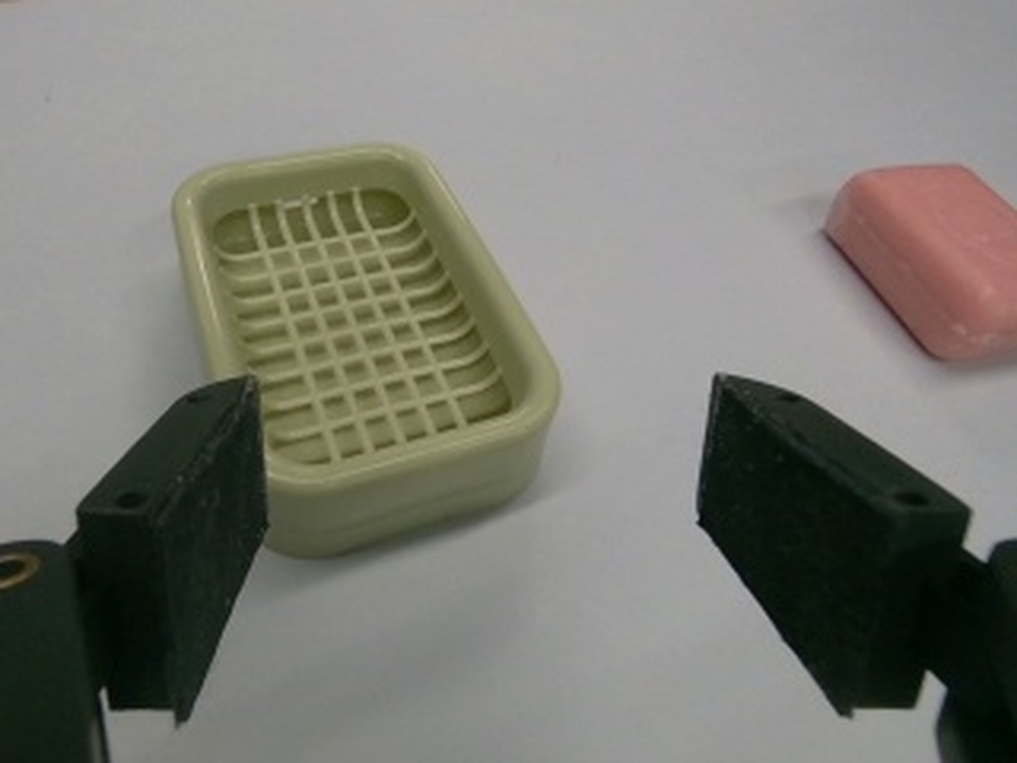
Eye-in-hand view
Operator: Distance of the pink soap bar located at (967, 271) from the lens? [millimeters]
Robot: approx. 223 mm
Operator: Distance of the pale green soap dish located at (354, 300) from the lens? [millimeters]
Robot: approx. 215 mm
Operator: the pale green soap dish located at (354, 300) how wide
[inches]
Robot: approx. 3.3 in
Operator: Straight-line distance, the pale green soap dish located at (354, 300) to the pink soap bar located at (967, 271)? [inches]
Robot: approx. 7.9 in
